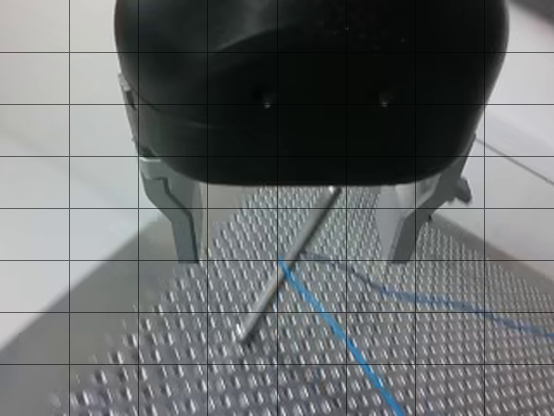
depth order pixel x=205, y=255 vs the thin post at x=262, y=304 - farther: pixel x=205, y=255
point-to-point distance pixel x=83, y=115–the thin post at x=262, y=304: 50.1 inches
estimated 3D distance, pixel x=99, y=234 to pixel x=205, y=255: 41.4 inches
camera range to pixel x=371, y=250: 25.8 inches
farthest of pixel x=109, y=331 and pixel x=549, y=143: pixel x=549, y=143
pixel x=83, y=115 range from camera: 59.5 inches
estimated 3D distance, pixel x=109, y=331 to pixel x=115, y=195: 50.2 inches
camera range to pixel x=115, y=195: 62.6 inches
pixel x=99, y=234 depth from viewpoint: 57.4 inches
